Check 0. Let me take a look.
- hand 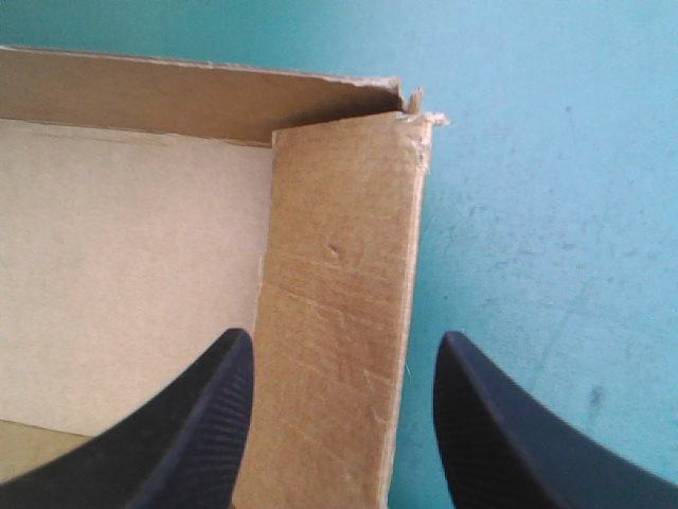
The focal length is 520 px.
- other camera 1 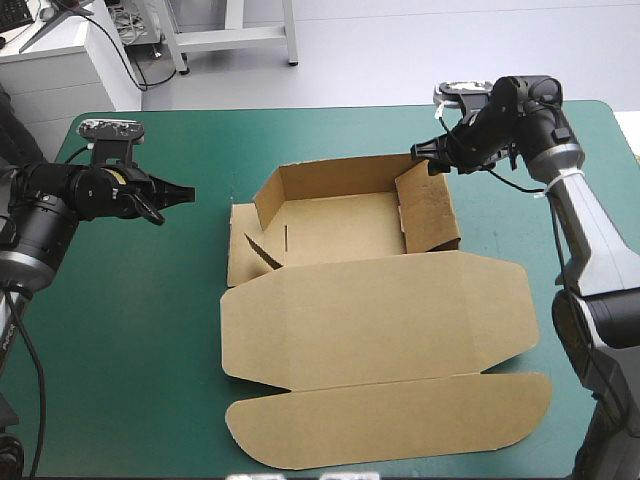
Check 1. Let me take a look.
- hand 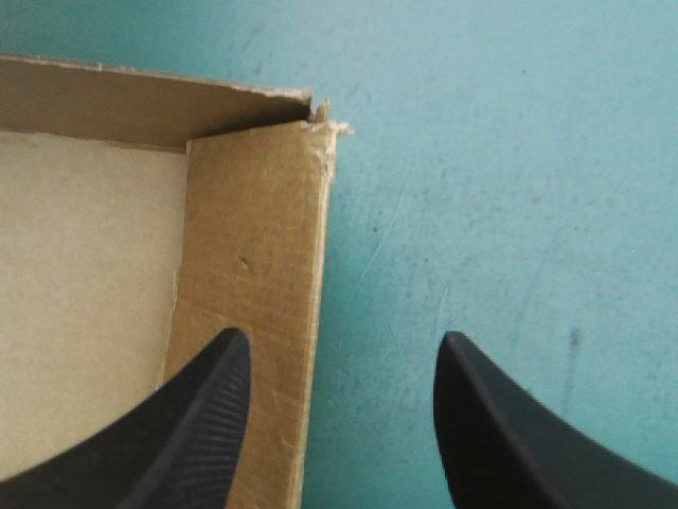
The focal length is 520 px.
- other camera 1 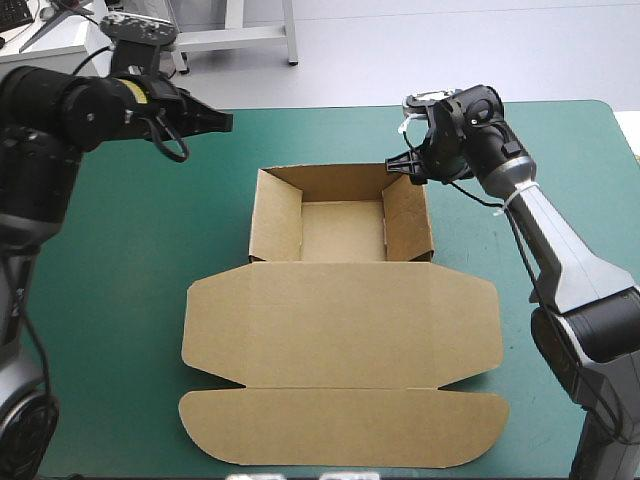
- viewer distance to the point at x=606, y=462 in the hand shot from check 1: 71 millimetres
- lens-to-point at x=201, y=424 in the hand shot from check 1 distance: 84 millimetres
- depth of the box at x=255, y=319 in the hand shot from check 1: 193 millimetres
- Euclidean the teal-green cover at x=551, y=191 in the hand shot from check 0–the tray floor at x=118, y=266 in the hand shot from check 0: 244 millimetres
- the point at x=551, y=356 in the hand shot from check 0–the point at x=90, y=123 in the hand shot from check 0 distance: 281 millimetres
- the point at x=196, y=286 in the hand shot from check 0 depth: 299 millimetres
